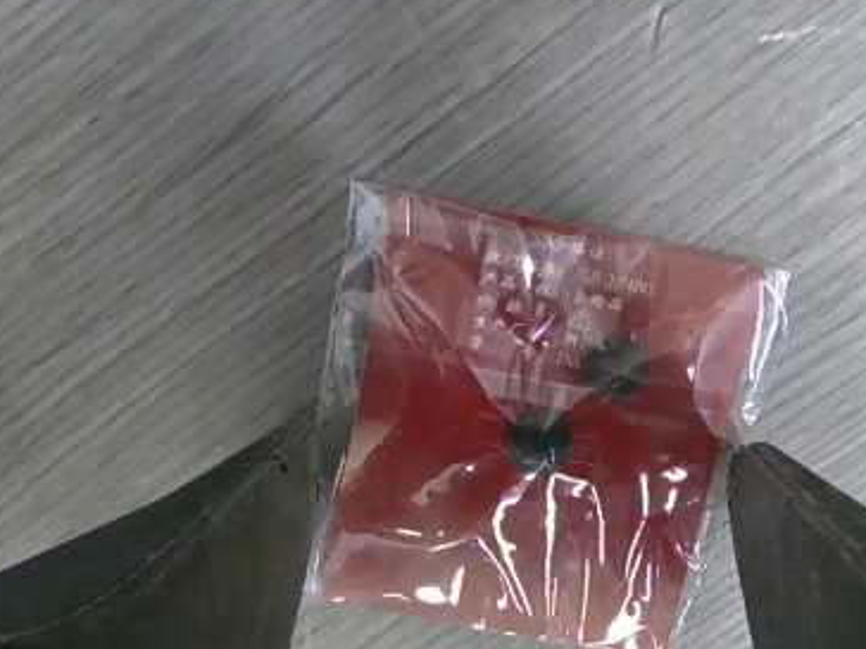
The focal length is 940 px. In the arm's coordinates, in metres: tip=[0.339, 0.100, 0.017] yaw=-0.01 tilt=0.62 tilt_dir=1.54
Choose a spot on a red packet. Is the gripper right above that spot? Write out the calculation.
Red packet: at (548, 379)
Spot straight below the gripper: (521, 460)
Gap right in the picture ≈ 0.005 m
Gap up in the picture ≈ 0.015 m
Picture right, in the arm's axes = (cos(yaw), sin(yaw)) = (cos(-0.01), sin(-0.01)) = (1.000, -0.010)
Picture up, in the arm's axes = (-sin(yaw), cos(yaw)) = (0.010, 1.000)
Move = gap right × picture right + gap up × picture up = 0.005 × (1.000, -0.010) + 0.015 × (0.010, 1.000) = (0.005, 0.015) m
New position = tip + move = (0.339, 0.100) + (0.005, 0.015) = (0.344, 0.115) m
Length of the move = √(0.005² + 0.015²) = 0.016 m
Lined up (within 0.02 m)? 0.016 < 0.02, so yes
